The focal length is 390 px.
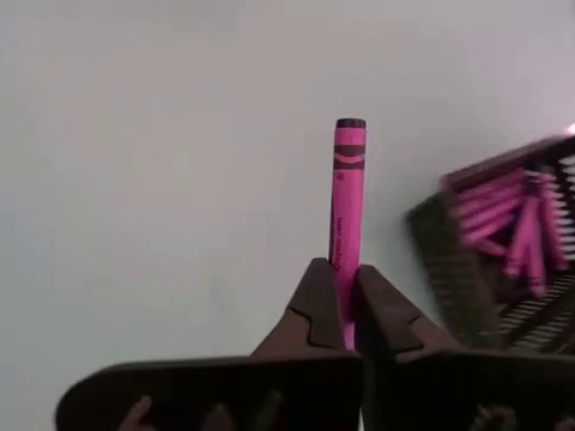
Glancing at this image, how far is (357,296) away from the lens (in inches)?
3.35

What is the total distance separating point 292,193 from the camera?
0.21 m

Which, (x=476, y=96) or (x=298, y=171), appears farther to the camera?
(x=476, y=96)

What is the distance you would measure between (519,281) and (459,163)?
90 millimetres

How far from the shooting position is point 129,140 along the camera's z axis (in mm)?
181

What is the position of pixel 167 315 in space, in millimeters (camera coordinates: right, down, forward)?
(-53, 44, 174)

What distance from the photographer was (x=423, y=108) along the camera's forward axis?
0.858 feet

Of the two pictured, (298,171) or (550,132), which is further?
(550,132)

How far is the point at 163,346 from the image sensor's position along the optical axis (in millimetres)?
171

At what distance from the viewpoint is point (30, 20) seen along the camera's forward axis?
6.87 inches

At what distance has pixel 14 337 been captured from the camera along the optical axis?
151mm

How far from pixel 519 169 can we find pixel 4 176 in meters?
0.29

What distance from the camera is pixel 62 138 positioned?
171mm

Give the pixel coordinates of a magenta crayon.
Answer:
(347,190)

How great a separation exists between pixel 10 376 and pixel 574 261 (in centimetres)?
33.4

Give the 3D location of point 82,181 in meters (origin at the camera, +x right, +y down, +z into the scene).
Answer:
(-0.088, -0.015, 0.170)

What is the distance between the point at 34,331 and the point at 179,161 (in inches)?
3.59

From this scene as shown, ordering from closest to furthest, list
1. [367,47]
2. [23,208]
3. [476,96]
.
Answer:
[23,208], [367,47], [476,96]
